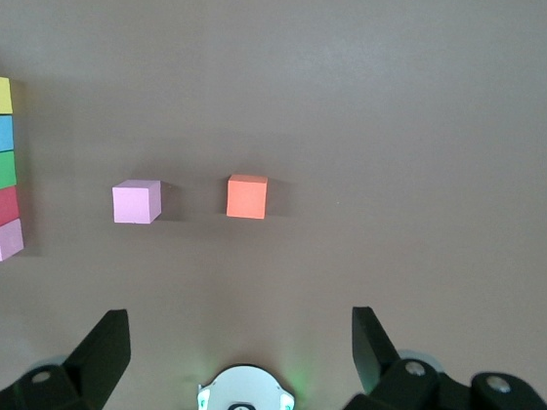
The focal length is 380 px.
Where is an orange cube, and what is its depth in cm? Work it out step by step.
Pixel: (247, 189)
Edge pixels: (228, 195), (265, 197)
Size in the image = √((265 − 228)² + (197 − 195)²) = 37 px
True size ≈ 6.0 cm
Distance = focal length × true size / size in the image = 380 × 6.0 / 37 = 61.6 cm
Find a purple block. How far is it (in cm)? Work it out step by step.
Pixel: (137, 197)
Edge pixels: (113, 201), (160, 201)
Size in the image = 160 − 113 = 47 px
True size ≈ 7.6 cm
Distance = focal length × true size / size in the image = 380 × 7.6 / 47 = 61.4 cm
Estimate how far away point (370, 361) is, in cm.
12.4
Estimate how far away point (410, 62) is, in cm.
61.7
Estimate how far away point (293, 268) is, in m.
0.69
